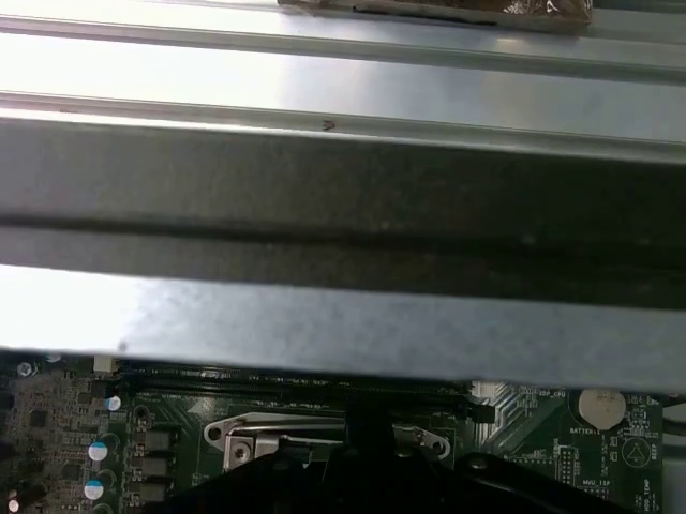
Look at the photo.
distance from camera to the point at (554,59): 0.22 meters
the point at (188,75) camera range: 0.22 meters
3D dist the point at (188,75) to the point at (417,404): 0.19 meters
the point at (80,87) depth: 0.21 meters
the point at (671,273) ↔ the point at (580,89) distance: 0.23 meters
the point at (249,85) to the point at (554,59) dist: 0.16 meters
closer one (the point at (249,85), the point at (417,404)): The point at (417,404)
